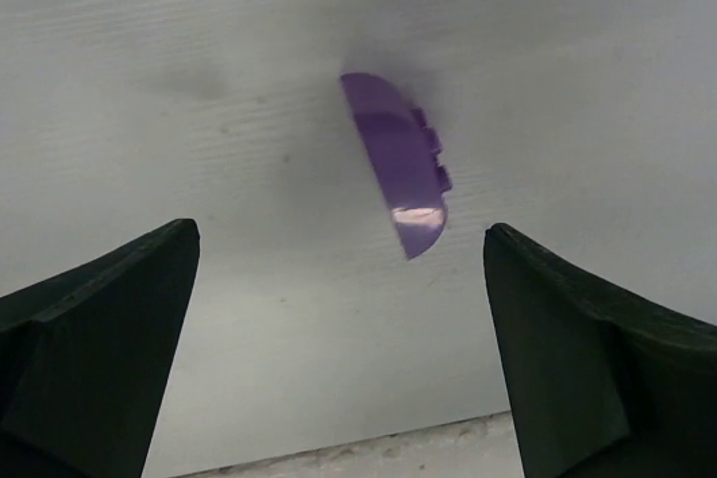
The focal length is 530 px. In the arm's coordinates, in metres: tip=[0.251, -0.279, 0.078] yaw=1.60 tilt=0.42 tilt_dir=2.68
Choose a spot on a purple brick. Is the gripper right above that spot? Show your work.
Purple brick: pixel (400, 162)
Going straight down, the gripper lands at: (313, 147)
Offset right in the image ≈ 0.027 m
Offset up in the image ≈ 0.003 m
Image right, in the arm's axes = (cos(yaw), sin(yaw)) = (cos(1.60), sin(1.60)) = (-0.029, 1.000)
Image up, in the arm's axes = (-sin(yaw), cos(yaw)) = (-1.000, -0.029)
Move = offset right × image right + offset up × image up = 0.027 × (-0.029, 1.000) + 0.003 × (-1.000, -0.029) = (-0.004, 0.027) m
New position = tip + move = (0.251, -0.279) + (-0.004, 0.027) = (0.247, -0.252) m
Distance to move = √((-0.004)² + 0.027²) = 0.027 m
Lined up (within 0.02 m)? 0.027 ≥ 0.02, so no
